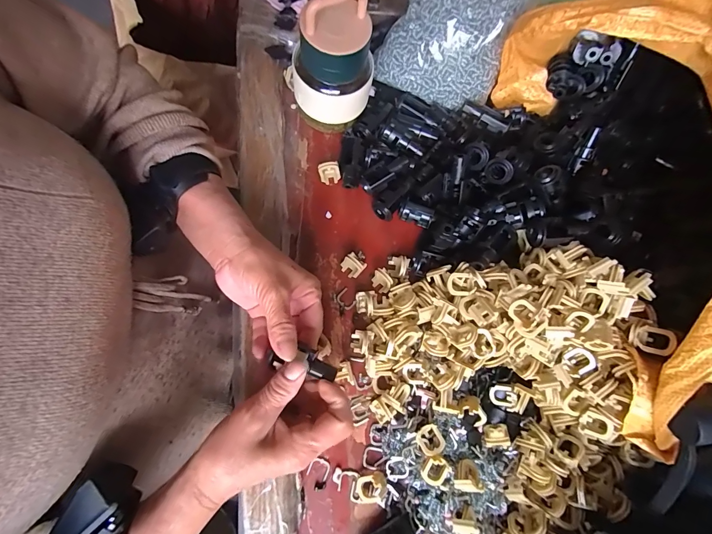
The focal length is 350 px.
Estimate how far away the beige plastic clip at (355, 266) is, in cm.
35.3
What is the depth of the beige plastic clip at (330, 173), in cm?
37.0
